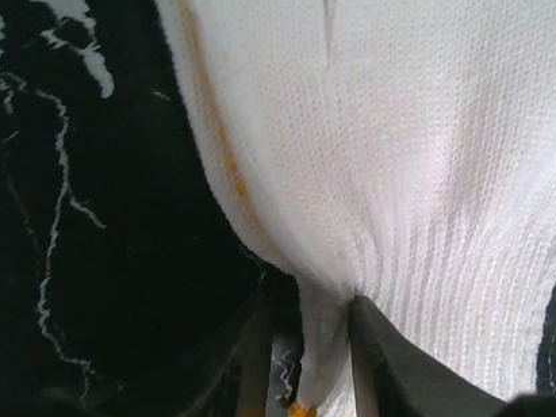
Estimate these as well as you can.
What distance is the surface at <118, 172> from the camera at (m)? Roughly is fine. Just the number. 0.13
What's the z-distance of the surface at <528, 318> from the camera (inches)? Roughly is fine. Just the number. 6
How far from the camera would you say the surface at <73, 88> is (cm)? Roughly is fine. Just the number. 13
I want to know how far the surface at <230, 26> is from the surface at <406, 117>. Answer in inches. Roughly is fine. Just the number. 2
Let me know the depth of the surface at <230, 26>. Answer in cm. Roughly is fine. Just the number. 12
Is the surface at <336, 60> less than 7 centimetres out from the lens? Nope
